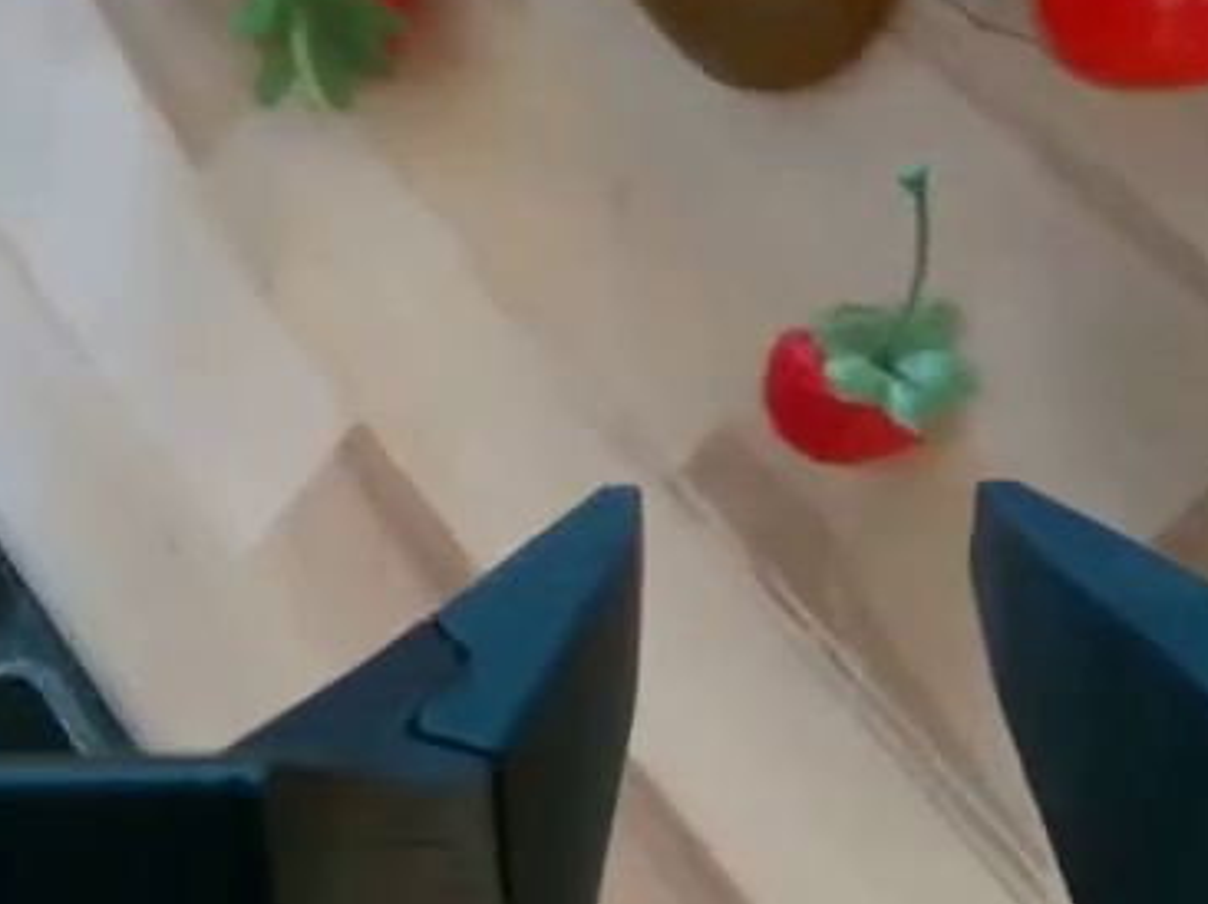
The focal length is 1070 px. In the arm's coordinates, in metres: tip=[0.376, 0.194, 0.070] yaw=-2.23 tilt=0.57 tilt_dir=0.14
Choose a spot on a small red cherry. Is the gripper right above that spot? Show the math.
Small red cherry: pixel (853, 381)
Where the gripper would land: (977, 458)
Error right in the image ≈ -0.015 m
Error up in the image ≈ 0.013 m
Image right, in the arm's axes = (cos(yaw), sin(yaw)) = (cos(-2.23), sin(-2.23)) = (-0.612, -0.790)
Image up, in the arm's axes = (-sin(yaw), cos(yaw)) = (0.790, -0.612)
Move = error right × image right + error up × image up = -0.015 × (-0.612, -0.790) + 0.013 × (0.790, -0.612) = (0.019, 0.004) m
Target = tip + move = (0.376, 0.194) + (0.019, 0.004) = (0.395, 0.198) m
Length of the move = √(0.019² + 0.004²) = 0.019 m
Lined up (within 0.02 m)? 0.019 < 0.02, so yes
